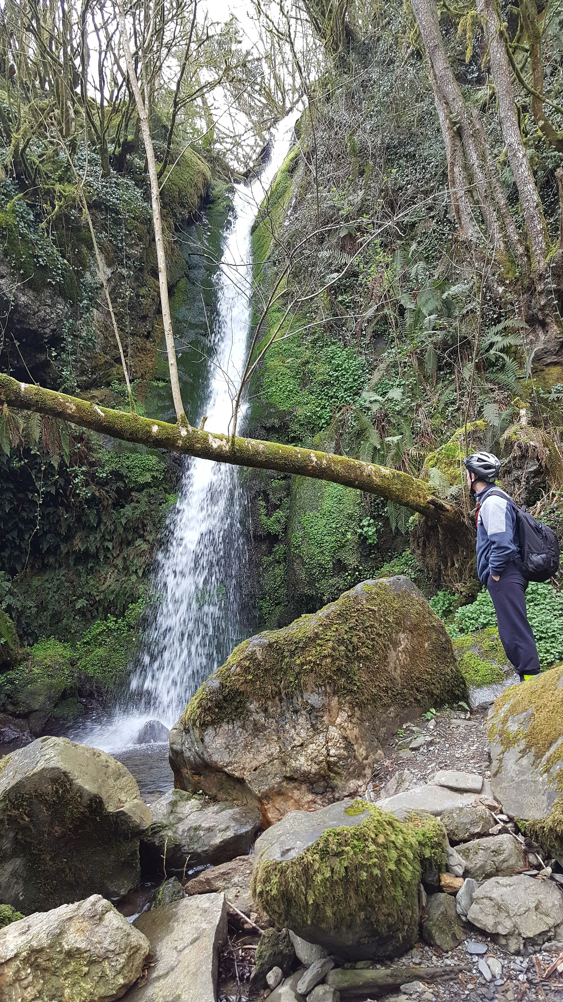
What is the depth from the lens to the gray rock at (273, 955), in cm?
227.7
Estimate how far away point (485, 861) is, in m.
2.285
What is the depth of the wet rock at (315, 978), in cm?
208.0
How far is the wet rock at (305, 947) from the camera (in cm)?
220.7
